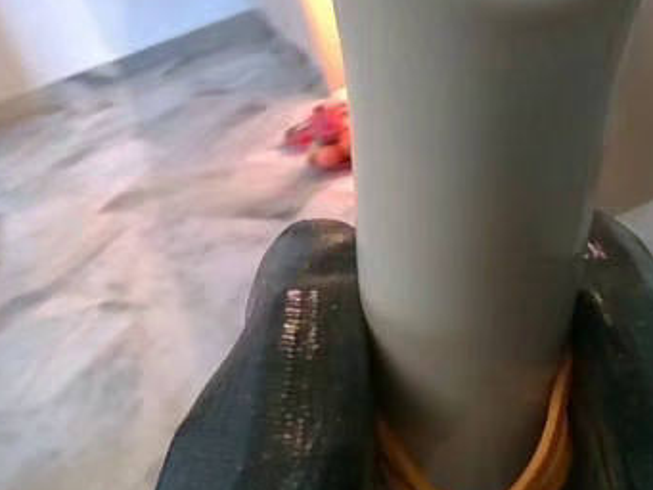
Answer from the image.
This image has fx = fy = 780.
[request] I'd like the distance from the camera to the surface at (441,475).
a: 12.9 cm b: 7.2 cm
[reply] b: 7.2 cm
[request] Now find how far the surface at (441,475) is from the surface at (414,362).
[reply] 1.1 cm
[request] What distance separates the surface at (324,337) from the camera?
a: 6.9 cm b: 14.5 cm c: 3.3 cm d: 30.2 cm
[reply] a: 6.9 cm
[request] What distance is the surface at (414,362) from the camera at?
a: 4.1 cm b: 7.1 cm
[reply] b: 7.1 cm
[request] Judging from the image, how far is the surface at (540,242) from the surface at (324,337)?
a: 3.2 cm b: 2.1 cm
[reply] b: 2.1 cm
[request] Let me know the depth of the surface at (466,188).
a: 3.8 cm b: 6.2 cm
[reply] b: 6.2 cm
[request] Is the surface at (581,157) less than 9 cm from the camera?
a: No b: Yes
[reply] b: Yes
[request] How far does the surface at (581,157) sit from the surface at (466,188)?
[reply] 1.0 cm
